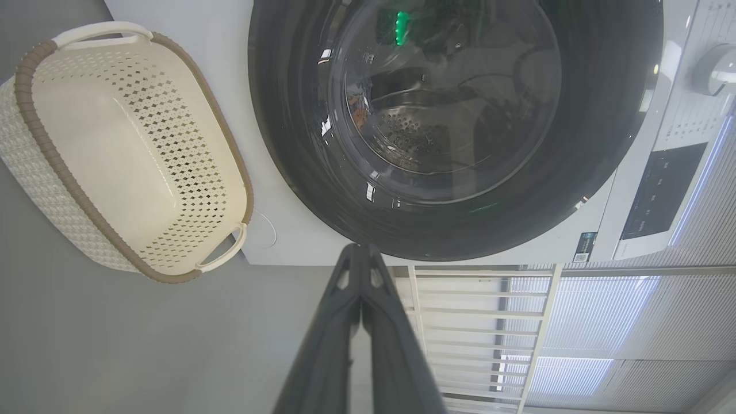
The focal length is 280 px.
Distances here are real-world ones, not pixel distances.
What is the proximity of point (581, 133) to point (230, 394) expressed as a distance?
2.453ft

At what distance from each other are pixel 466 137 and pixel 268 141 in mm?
278

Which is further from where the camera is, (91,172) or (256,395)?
(256,395)

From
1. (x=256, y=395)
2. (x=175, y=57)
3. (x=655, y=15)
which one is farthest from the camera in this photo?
(x=256, y=395)

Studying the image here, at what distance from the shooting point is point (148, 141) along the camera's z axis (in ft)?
1.430

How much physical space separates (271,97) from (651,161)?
1.646 ft

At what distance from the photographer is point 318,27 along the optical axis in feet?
1.059

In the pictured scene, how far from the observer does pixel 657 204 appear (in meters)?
0.386

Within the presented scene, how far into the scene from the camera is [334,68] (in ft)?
1.222

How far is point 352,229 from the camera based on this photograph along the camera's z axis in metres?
0.443

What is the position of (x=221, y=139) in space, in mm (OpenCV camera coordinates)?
(-231, -98, 437)

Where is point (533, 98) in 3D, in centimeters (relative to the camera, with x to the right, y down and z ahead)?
(20.4, -12.8, 34.2)

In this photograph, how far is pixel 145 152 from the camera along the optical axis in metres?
0.437

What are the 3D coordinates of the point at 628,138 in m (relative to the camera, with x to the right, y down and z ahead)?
(0.300, -0.074, 0.313)

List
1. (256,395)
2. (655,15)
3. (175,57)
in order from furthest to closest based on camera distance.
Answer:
(256,395)
(175,57)
(655,15)

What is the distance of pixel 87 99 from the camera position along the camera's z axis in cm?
35.6

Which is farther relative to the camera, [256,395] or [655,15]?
[256,395]

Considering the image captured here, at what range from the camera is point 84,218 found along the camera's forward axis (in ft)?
0.855

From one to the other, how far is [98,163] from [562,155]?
619 mm

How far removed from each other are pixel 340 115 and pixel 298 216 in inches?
7.96

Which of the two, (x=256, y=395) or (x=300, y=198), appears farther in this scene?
(x=256, y=395)

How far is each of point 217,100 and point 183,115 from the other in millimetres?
58

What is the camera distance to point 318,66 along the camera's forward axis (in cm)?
35.3
